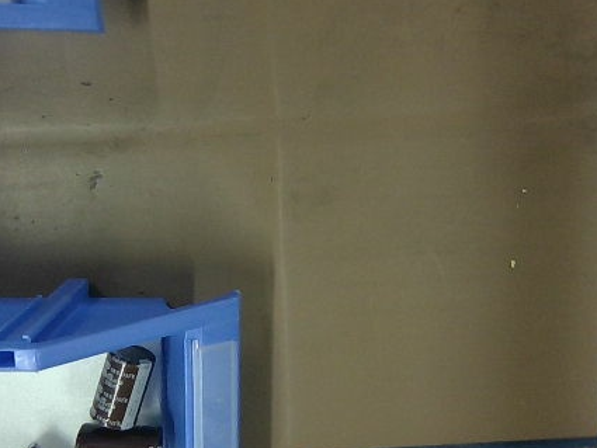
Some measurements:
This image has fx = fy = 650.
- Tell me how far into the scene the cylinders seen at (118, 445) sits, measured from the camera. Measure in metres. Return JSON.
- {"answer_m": 0.403}
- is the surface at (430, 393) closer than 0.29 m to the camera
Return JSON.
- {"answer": false}
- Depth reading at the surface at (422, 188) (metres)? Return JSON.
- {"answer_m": 0.440}
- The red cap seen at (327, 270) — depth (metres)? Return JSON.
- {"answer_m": null}
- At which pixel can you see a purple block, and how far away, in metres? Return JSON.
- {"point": null, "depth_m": null}
